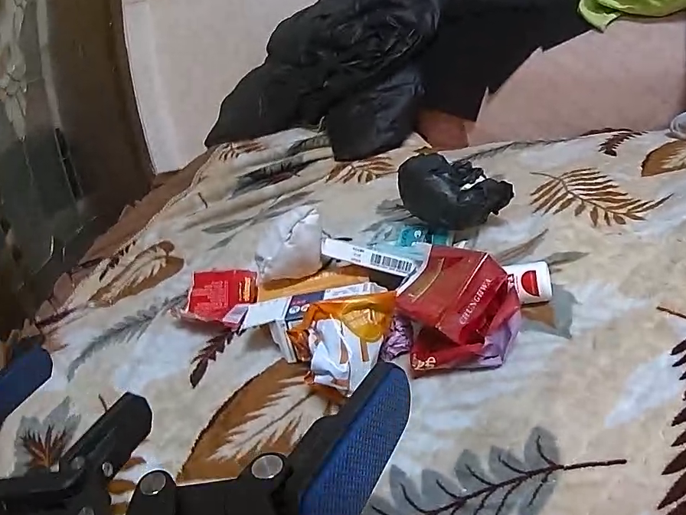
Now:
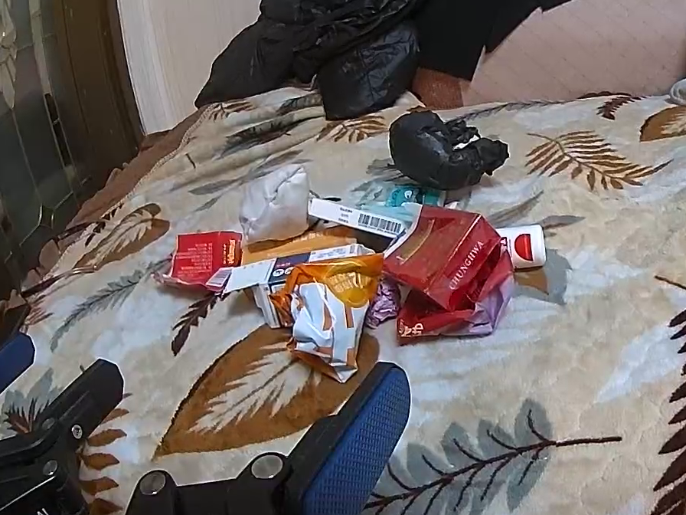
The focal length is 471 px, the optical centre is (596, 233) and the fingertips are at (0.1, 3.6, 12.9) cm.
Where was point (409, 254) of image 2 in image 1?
[420, 291]
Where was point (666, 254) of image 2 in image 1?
[668, 285]
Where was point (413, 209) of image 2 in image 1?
[423, 249]
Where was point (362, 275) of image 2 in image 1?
[376, 312]
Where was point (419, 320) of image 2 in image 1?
[431, 354]
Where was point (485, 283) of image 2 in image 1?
[494, 318]
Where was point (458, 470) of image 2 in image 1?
[471, 494]
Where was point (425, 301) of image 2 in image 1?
[437, 336]
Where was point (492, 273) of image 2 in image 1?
[500, 309]
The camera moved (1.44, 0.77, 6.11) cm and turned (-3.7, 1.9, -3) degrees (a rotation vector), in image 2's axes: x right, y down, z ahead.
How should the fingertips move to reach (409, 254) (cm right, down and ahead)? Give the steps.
Match in image 1: (420, 291)
Lens distortion: too large to triangulate
Depth ~ 27.2 cm
Right of the camera ~ -11.5 cm
Down from the camera ~ 1.3 cm
Offset = (right, down, depth) - fingertips = (-11.5, 1.3, 27.2) - (0.1, 3.6, 12.9) = (-11.6, -2.3, 14.3) cm
If I closed now, would that point be between the fingertips? no
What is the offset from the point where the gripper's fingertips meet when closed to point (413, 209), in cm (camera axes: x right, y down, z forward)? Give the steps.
Match in image 1: (423, 249)
Lens distortion: too large to triangulate
Depth ~ 34.8 cm
Right of the camera ~ -14.3 cm
Down from the camera ~ -1.9 cm
Offset = (right, down, depth) - fingertips = (-14.3, -1.9, 34.8) - (0.1, 3.6, 12.9) = (-14.4, -5.5, 21.9) cm
If I closed now, would that point be between the fingertips? no
